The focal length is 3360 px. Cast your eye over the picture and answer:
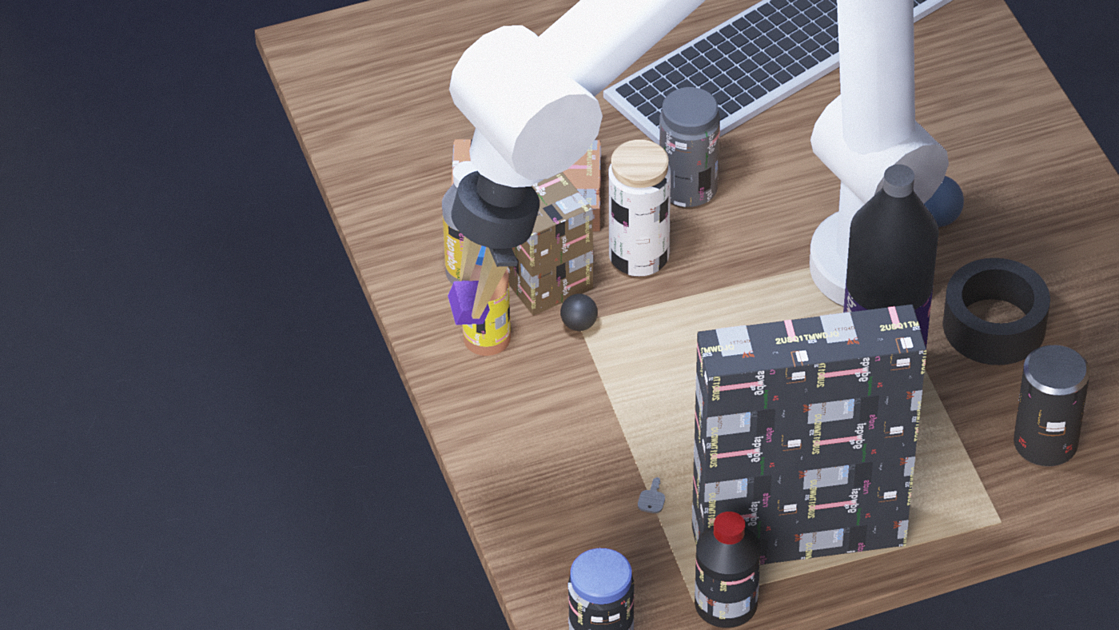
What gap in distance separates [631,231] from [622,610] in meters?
0.51

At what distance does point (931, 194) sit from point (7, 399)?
1.55 meters

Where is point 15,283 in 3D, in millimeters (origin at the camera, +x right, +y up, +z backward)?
(-754, 44, -4658)

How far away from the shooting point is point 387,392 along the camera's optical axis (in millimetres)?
4520

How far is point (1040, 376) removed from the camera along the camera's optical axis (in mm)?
3356

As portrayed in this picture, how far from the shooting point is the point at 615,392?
11.506 ft

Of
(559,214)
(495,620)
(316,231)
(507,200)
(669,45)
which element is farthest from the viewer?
(316,231)

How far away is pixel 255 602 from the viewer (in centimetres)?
429.0

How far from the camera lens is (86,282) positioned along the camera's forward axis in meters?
4.66

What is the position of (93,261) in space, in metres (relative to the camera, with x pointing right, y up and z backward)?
(-0.650, 0.074, -4.683)

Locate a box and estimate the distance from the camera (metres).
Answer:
(555, 248), 3.522 metres

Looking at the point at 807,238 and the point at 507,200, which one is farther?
the point at 807,238

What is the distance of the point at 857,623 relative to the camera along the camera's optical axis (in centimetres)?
425.7

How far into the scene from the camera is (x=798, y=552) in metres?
3.35

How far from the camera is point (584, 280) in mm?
3586

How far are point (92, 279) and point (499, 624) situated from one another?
0.82m

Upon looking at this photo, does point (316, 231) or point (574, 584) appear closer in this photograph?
point (574, 584)

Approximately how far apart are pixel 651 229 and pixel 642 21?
531mm

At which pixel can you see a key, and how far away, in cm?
(651,498), 340.9 cm
